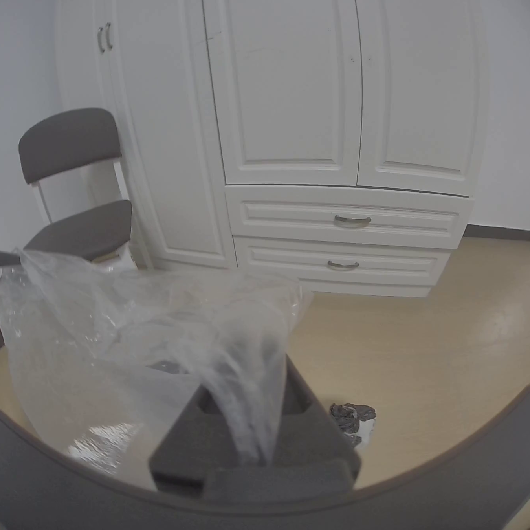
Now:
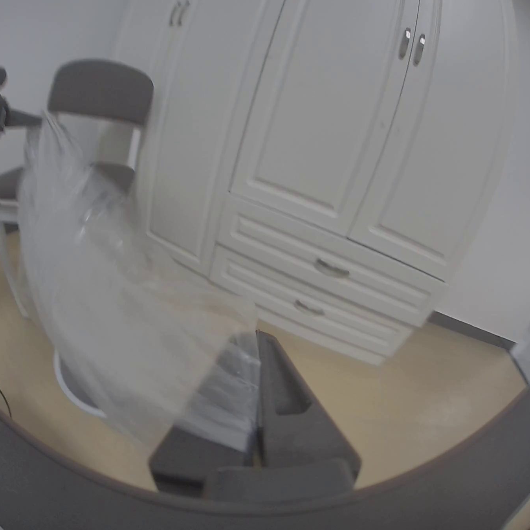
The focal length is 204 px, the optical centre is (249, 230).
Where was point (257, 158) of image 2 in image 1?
[240, 142]
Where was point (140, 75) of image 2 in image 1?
[96, 112]
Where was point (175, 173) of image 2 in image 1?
[169, 186]
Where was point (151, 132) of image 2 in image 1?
[129, 158]
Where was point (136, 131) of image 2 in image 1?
[116, 163]
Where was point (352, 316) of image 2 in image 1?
[387, 259]
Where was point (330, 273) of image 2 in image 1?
[351, 226]
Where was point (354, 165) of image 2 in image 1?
[338, 112]
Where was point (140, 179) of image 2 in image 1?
[139, 204]
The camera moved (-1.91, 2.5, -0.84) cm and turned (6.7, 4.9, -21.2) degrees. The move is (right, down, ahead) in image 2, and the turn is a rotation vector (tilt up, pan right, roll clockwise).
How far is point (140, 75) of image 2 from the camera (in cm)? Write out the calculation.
In image 1: (96, 112)
Lens distortion: too large to triangulate
Estimated depth ~ 56.3 cm
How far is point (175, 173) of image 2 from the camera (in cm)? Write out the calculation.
In image 1: (169, 186)
Lens distortion: small
Without the rotation = (169, 186) rotated by (-6.7, -4.9, 21.2) degrees = (168, 180)
Parallax in x = 168 - 175 = -7 px, too small to triangulate
Estimated depth ~ 72.0 cm
